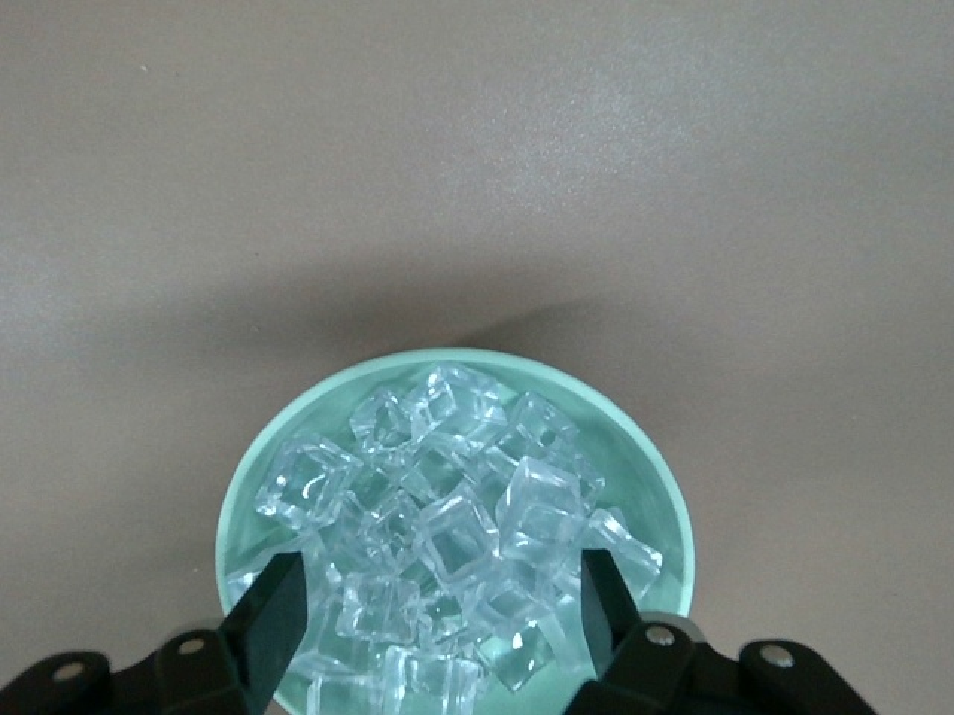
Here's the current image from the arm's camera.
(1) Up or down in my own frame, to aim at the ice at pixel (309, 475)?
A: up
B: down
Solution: A
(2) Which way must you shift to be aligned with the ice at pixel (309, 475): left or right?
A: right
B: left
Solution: B
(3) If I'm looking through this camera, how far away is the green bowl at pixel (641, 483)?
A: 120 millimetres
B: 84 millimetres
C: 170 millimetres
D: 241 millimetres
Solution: C
